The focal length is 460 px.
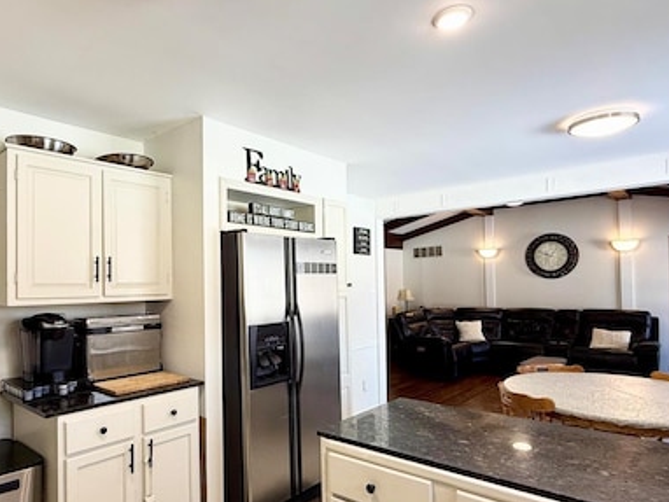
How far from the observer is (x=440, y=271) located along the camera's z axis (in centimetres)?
981

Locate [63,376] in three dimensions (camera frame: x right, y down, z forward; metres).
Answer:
(-1.49, 0.69, 2.29)

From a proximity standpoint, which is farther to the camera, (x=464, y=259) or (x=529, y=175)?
(x=464, y=259)

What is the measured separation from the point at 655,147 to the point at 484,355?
473 cm

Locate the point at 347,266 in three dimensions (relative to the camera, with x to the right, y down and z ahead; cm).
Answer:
(9, 16, 438)

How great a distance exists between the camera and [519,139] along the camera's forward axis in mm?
3646

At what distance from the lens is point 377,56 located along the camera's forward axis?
222 cm

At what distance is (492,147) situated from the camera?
384cm

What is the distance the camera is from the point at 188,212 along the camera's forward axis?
2.80 metres

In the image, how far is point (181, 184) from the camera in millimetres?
2864

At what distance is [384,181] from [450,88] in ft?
7.06

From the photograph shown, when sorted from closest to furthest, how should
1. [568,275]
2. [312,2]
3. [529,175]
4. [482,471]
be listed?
[482,471] → [312,2] → [529,175] → [568,275]

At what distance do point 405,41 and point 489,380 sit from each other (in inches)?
253

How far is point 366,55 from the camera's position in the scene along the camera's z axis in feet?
7.20

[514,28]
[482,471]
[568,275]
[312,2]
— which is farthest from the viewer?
[568,275]

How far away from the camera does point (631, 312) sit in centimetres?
737

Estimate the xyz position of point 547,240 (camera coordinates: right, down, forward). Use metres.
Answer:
(3.63, -0.15, 8.61)

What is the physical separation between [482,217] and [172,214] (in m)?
7.52

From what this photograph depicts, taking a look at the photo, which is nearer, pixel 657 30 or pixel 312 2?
pixel 312 2

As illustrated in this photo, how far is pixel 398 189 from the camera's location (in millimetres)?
5213

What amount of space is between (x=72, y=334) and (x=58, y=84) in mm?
1319

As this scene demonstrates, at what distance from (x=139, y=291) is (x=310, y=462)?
1633 millimetres

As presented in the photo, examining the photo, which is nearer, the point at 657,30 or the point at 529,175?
the point at 657,30
